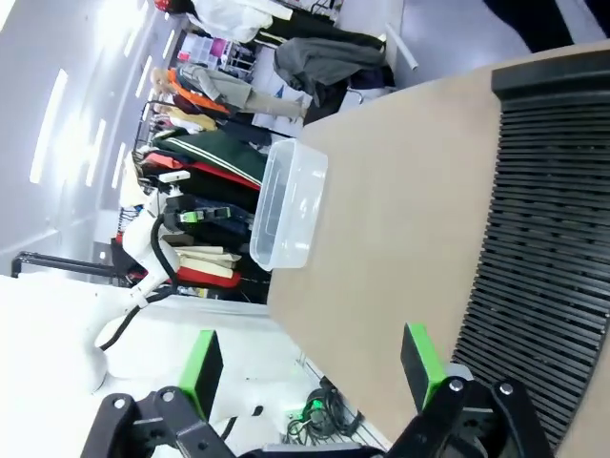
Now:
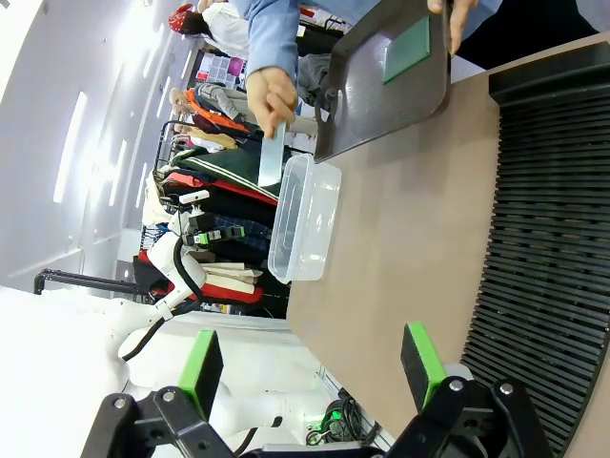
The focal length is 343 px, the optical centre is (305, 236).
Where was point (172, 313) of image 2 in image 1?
[148, 300]
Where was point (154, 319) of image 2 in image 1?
[130, 308]
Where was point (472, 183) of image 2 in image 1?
[467, 177]
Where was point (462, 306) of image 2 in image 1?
[455, 303]
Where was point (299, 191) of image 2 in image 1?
[284, 176]
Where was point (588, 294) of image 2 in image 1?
[585, 296]
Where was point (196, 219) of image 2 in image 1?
[176, 200]
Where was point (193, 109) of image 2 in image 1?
[174, 89]
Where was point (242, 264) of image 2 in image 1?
[221, 248]
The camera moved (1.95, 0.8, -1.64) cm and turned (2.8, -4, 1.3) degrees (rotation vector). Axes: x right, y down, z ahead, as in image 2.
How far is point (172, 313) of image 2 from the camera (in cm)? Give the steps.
In image 1: (148, 300)
Lens distortion: too large to triangulate
Depth ≈ 93.1 cm
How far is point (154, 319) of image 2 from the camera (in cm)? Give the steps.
In image 1: (130, 308)
Lens distortion: too large to triangulate
Depth ≈ 89.2 cm
